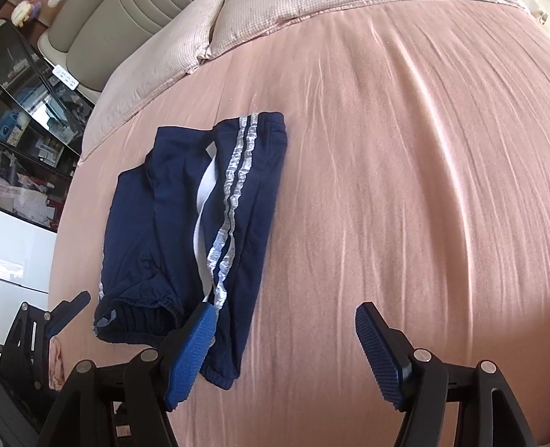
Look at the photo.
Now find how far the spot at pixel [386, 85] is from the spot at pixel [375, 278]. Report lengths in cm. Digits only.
18.9
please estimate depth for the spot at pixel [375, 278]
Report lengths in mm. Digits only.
159
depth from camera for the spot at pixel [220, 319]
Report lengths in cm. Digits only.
19.8
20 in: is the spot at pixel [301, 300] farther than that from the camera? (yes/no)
no
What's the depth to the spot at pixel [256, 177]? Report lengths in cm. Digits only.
22.9
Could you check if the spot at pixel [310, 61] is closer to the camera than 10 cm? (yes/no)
no
